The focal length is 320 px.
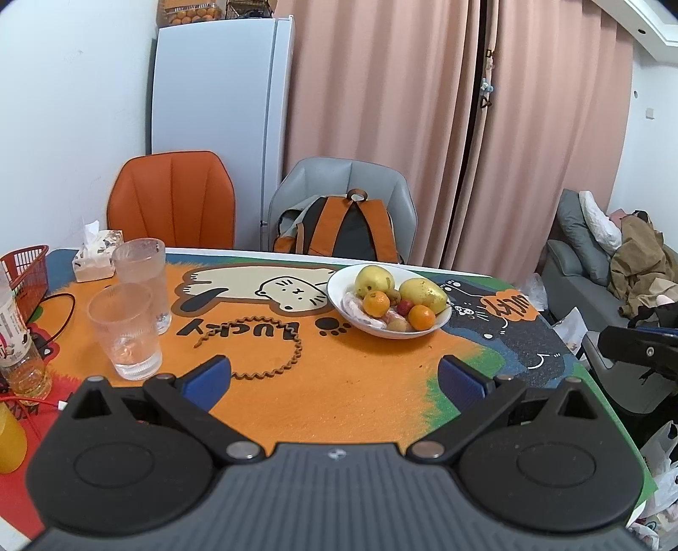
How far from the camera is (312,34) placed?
1.239 metres

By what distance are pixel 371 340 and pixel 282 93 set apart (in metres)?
0.996

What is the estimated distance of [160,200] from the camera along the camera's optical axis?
100.0cm

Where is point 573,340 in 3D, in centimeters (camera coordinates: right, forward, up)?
(133.7, 138.2, -32.6)

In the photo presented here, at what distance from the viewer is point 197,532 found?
3.5 cm

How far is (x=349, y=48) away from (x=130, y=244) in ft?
4.969

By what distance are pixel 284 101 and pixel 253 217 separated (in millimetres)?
479

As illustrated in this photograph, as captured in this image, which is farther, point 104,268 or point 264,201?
point 264,201

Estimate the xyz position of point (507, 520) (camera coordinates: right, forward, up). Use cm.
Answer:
(2.9, 3.6, -4.1)

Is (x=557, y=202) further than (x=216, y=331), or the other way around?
(x=557, y=202)

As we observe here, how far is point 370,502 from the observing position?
45 millimetres

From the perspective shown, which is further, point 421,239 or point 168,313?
point 421,239

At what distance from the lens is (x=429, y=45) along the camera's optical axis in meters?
1.271

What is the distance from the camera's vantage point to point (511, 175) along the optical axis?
5.365 ft

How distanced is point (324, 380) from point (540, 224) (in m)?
2.114

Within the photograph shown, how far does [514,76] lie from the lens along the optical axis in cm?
131.9

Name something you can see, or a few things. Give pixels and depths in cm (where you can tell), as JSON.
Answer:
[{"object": "white bowl", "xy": [339, 297]}, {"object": "red basket", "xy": [26, 271]}, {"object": "wavy brown cord", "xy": [297, 349]}, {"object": "backpack", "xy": [343, 229], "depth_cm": 91.8}, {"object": "small red fruit", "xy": [405, 306], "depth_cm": 48.3}, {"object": "grey chair", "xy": [382, 178], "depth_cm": 101.4}]

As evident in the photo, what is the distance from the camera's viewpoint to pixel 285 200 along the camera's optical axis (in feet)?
3.229
